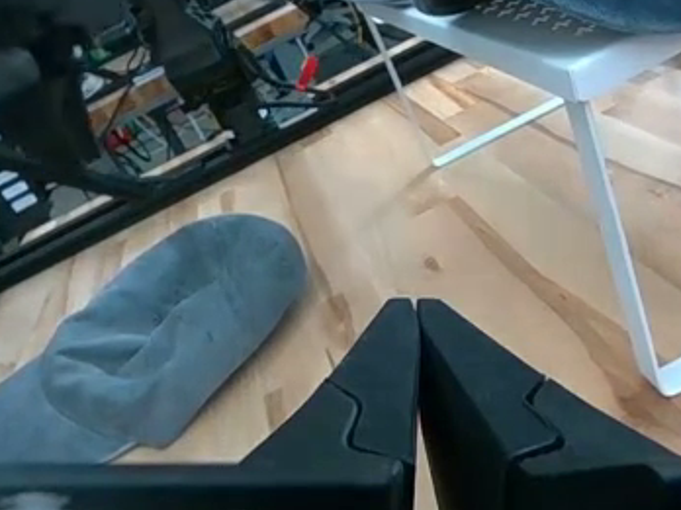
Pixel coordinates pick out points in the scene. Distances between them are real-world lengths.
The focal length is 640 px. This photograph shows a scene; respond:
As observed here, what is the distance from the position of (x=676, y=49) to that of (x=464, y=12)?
0.11 meters

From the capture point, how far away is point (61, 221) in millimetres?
822

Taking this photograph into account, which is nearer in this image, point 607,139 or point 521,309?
point 521,309

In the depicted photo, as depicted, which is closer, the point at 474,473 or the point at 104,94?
the point at 474,473

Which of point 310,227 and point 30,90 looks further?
point 310,227

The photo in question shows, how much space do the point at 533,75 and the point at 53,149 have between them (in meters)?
0.35

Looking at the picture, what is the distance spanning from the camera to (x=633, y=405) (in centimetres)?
26.8

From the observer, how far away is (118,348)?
1.328 feet

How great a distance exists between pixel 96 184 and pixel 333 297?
1.381ft

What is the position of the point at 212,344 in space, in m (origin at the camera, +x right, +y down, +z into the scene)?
(-0.076, 0.053, 0.384)

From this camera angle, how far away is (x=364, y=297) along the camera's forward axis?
428mm

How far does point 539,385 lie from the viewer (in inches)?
2.91

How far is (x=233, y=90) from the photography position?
2.367 ft

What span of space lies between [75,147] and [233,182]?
30.3 centimetres

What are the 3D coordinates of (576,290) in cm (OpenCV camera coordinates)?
(12.8, 1.9, 34.1)

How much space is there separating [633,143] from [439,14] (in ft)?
0.77

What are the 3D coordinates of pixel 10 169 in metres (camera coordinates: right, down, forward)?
(-0.370, -0.097, 0.724)

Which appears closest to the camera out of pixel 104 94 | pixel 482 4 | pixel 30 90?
pixel 482 4

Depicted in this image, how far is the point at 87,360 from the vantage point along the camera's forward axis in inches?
15.93

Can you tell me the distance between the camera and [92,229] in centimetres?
76.6

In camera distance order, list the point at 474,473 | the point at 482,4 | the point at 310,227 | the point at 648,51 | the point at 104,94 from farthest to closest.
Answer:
the point at 104,94 → the point at 310,227 → the point at 482,4 → the point at 648,51 → the point at 474,473

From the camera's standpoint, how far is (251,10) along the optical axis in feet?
6.01

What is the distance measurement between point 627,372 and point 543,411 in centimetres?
24.4
